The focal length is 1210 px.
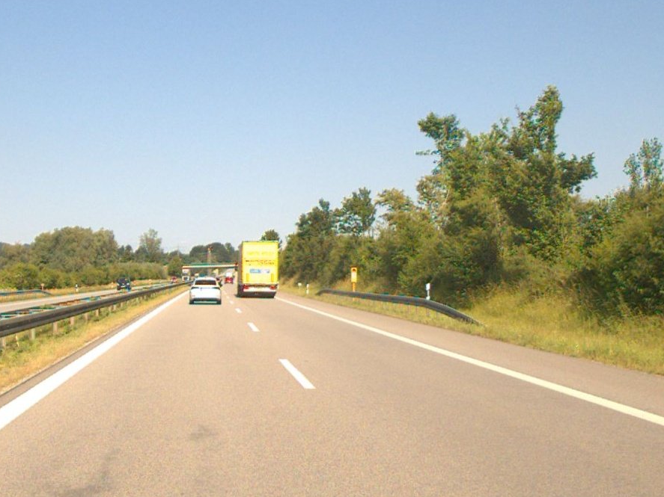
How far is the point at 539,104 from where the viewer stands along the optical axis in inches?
1911

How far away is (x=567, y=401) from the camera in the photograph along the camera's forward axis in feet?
49.9

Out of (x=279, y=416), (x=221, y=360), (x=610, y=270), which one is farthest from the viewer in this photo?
(x=610, y=270)

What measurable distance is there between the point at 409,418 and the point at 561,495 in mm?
4574

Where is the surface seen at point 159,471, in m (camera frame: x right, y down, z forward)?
(-1.34, 1.65, 9.26)

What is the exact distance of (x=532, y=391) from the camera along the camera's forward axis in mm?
16486

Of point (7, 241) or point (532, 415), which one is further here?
point (7, 241)

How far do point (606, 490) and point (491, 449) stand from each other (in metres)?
2.09

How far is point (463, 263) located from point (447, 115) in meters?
22.4

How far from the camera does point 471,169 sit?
190 ft

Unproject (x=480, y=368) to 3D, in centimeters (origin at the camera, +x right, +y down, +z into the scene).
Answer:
(248, 191, 2046)

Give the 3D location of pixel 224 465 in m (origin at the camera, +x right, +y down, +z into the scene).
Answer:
(-0.85, 1.66, 9.60)

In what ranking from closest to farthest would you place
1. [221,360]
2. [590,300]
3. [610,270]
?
[221,360]
[610,270]
[590,300]

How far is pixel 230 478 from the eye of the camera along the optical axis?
901cm

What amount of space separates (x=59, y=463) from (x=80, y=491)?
1.25 m

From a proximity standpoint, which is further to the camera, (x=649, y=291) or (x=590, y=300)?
(x=590, y=300)

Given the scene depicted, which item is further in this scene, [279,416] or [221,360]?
[221,360]

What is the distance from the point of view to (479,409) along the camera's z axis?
46.2ft

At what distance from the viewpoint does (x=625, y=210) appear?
39.9 m

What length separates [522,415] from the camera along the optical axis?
13.6m

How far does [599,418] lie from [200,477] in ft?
19.6

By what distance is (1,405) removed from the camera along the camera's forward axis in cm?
1362

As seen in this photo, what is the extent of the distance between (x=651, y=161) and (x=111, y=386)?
35738 millimetres
